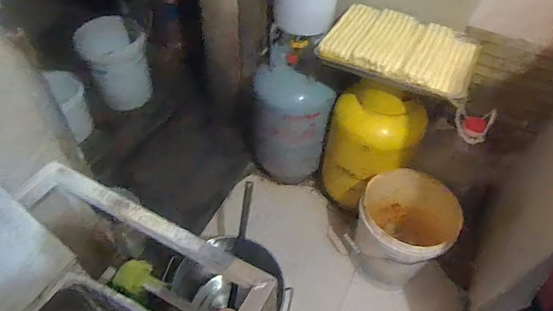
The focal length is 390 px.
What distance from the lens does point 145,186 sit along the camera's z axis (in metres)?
1.801

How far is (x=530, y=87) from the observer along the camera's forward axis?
119.6cm

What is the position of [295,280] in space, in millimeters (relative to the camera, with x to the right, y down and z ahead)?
(72, 461, 1438)

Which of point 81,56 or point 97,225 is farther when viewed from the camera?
point 81,56

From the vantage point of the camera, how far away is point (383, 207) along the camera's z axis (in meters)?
1.462

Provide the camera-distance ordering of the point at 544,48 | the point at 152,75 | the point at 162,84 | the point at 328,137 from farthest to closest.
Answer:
the point at 152,75, the point at 162,84, the point at 328,137, the point at 544,48

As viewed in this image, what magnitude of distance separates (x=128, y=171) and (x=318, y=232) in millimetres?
913

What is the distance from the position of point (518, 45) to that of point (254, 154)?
100.7 centimetres

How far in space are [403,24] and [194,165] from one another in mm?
1112

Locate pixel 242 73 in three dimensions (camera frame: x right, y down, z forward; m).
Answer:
(-0.139, -0.329, 1.568)

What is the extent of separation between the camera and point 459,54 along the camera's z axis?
1.123 metres

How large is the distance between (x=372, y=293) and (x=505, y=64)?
867mm

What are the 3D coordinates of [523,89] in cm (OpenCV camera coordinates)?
(76.8, -20.5, 120.8)

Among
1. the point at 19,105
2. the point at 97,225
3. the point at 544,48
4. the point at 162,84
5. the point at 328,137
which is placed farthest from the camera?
the point at 162,84

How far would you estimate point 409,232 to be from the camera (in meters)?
1.443

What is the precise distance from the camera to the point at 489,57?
1.201 m

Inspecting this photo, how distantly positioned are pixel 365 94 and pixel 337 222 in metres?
0.515

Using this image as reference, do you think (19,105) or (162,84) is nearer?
(19,105)

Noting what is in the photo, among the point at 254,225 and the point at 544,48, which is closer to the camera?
the point at 544,48

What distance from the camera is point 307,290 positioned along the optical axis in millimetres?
1407

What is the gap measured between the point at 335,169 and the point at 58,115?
94.0cm

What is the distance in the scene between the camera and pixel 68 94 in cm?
128.3

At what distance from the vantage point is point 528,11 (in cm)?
110.3
